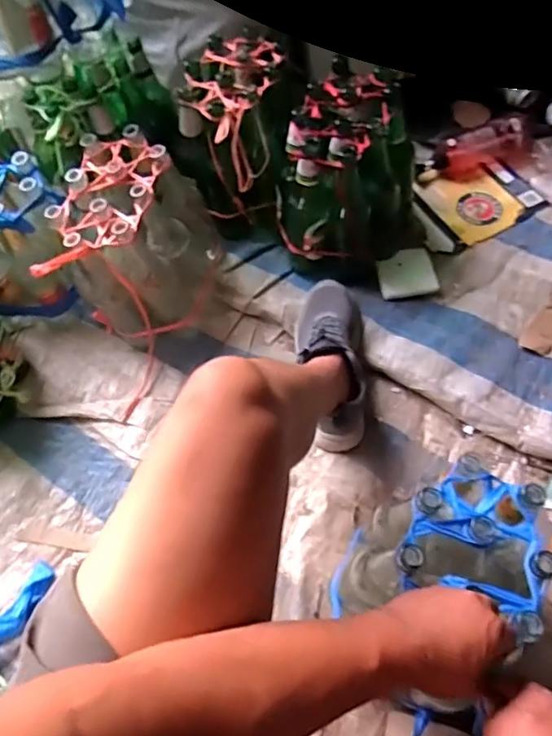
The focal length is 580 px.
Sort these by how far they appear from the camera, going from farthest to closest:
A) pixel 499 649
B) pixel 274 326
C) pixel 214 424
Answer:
pixel 274 326, pixel 499 649, pixel 214 424

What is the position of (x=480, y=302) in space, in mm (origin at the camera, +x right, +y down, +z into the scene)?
(353, -113, 994)

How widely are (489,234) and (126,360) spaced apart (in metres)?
0.700

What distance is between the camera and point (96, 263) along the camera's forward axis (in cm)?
85.9

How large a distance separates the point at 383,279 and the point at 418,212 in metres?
0.166

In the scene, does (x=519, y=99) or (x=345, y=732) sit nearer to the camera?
(x=345, y=732)

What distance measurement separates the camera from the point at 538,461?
879 mm

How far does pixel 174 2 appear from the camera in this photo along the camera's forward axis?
103.7 cm

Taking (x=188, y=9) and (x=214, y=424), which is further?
(x=188, y=9)

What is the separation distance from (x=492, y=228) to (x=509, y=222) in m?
0.036

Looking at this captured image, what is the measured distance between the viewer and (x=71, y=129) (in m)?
0.922

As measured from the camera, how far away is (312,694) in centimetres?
37.4

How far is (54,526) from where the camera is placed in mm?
863

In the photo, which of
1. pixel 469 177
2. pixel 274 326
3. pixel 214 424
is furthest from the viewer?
pixel 469 177

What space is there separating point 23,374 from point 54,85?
479 millimetres

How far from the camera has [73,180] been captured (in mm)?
837

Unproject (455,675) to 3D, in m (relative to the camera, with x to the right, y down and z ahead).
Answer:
(0.141, 0.241, 0.451)

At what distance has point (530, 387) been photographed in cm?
92.7

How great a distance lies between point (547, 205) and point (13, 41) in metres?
0.980

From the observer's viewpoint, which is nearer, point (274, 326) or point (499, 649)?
point (499, 649)

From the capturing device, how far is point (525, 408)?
2.980ft

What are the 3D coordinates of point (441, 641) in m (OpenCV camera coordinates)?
(0.129, 0.213, 0.450)

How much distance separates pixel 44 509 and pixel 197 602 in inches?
22.43
